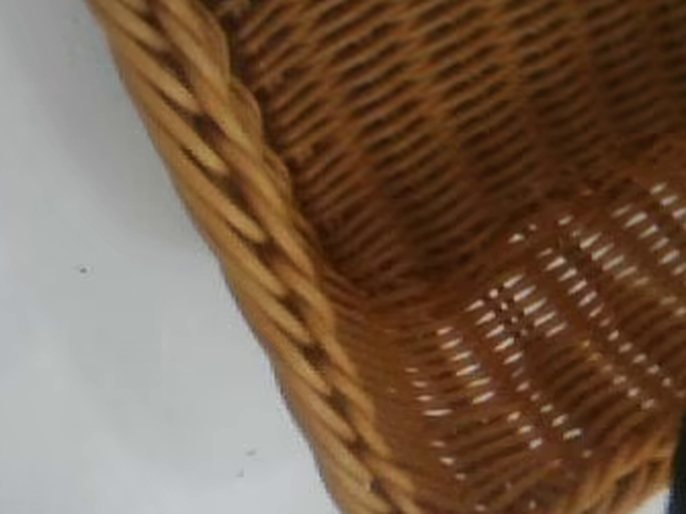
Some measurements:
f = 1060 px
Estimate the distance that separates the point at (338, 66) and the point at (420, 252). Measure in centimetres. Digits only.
5.7
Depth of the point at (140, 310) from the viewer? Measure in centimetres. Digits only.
26.4
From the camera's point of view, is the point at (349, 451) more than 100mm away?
yes
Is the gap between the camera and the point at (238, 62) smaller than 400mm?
yes
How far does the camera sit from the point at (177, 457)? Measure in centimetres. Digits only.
27.9
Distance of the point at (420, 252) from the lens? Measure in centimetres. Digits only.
29.1
